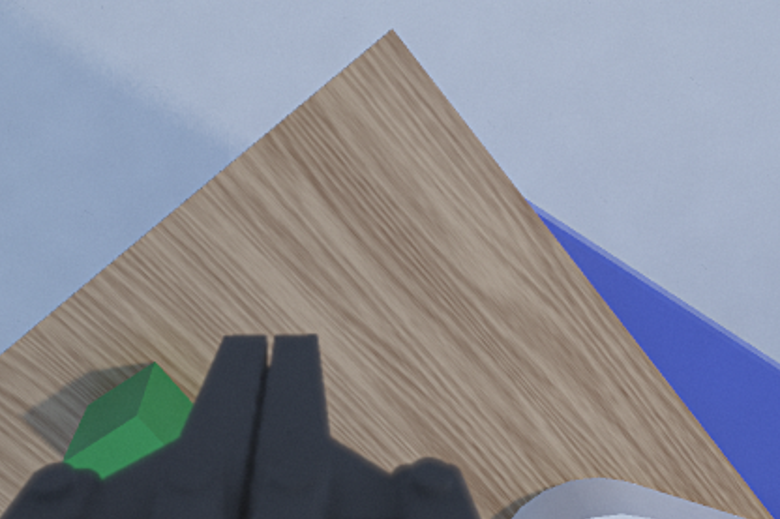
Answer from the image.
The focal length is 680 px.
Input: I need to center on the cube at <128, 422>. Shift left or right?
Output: Left.
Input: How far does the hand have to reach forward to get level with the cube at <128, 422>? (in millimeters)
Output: 96 millimeters.
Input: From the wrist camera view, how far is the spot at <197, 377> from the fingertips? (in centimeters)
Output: 15.9 centimeters.
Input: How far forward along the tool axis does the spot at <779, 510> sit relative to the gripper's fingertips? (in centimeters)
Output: 14.8 centimeters.
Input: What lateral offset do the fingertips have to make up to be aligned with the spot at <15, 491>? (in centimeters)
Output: Left 11.6 centimeters.
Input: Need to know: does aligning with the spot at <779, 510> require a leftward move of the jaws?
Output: No.
